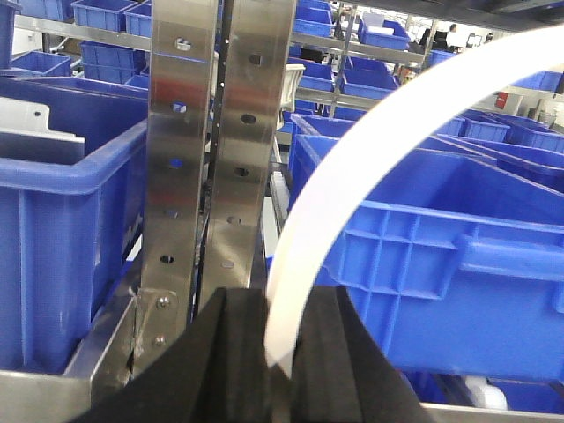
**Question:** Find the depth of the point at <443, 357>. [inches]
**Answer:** about 16.0 inches

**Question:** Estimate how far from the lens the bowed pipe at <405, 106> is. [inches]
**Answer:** about 3.8 inches

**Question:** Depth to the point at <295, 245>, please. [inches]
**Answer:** about 4.0 inches

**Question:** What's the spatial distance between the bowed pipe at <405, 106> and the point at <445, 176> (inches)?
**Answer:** about 29.2 inches

